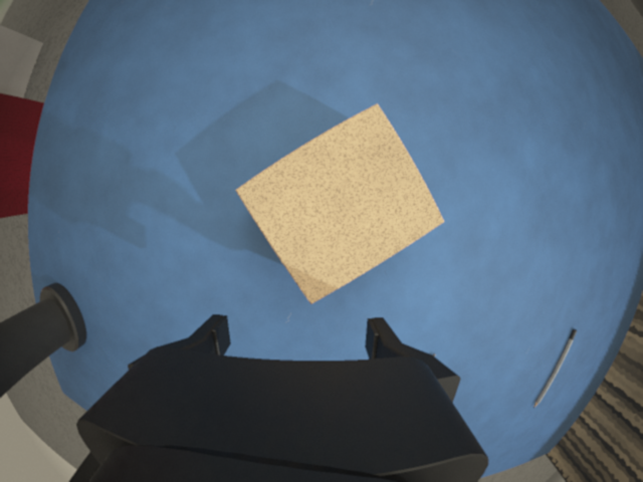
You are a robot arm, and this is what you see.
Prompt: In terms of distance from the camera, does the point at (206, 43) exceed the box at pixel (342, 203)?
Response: yes

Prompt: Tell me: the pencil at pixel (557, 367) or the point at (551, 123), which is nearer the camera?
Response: the point at (551, 123)

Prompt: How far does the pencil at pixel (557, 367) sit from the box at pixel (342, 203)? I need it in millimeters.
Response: 394 millimeters

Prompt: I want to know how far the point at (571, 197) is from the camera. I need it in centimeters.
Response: 18.6 centimeters

